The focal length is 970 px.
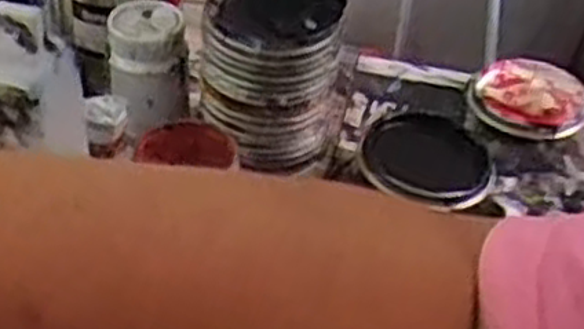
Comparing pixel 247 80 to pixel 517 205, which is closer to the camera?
pixel 247 80

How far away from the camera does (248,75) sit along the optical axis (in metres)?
0.710

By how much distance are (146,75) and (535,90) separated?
360mm

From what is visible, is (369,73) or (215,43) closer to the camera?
(215,43)

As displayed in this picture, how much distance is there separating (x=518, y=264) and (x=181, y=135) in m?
0.474

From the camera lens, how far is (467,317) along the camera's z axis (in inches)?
11.39

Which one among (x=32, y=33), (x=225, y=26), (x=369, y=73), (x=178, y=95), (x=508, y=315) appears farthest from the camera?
(x=369, y=73)

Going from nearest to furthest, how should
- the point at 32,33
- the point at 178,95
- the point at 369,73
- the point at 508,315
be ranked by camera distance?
the point at 508,315, the point at 32,33, the point at 178,95, the point at 369,73

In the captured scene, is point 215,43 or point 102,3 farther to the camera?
point 102,3

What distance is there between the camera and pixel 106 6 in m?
0.792

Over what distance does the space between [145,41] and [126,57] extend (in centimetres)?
2.1

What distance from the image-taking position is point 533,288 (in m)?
0.291

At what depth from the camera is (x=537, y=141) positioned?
0.853m

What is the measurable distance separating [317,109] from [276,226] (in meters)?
0.495

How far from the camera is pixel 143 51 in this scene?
74.8cm

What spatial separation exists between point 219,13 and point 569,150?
1.100 feet

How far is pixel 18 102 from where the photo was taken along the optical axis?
54.1 cm

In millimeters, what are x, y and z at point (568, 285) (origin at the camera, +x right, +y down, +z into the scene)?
(80, 35, 288)

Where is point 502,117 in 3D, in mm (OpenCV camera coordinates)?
(183, -41, 866)

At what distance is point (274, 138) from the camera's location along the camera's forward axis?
75.5 cm

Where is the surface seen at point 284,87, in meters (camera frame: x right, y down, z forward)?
(-0.006, -0.057, 0.718)

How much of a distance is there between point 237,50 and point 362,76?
0.769 ft

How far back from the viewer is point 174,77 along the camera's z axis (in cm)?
76.5
